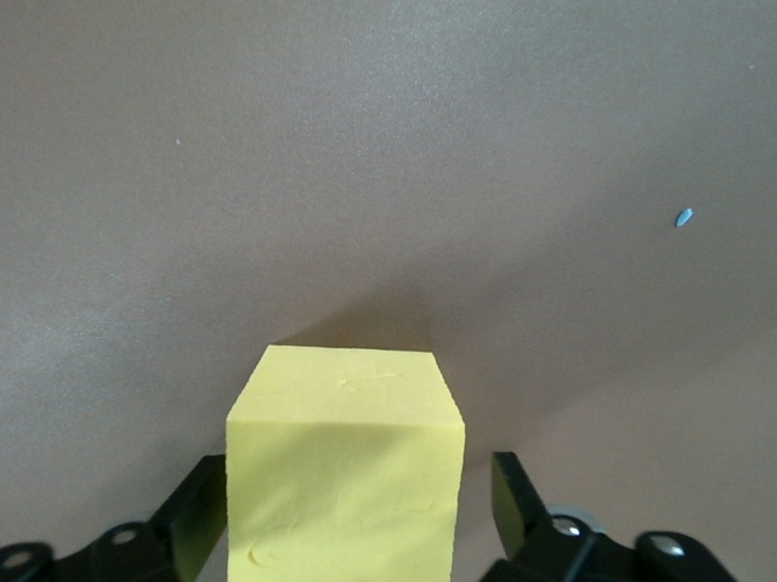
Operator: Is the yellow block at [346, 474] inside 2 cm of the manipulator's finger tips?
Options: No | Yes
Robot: No
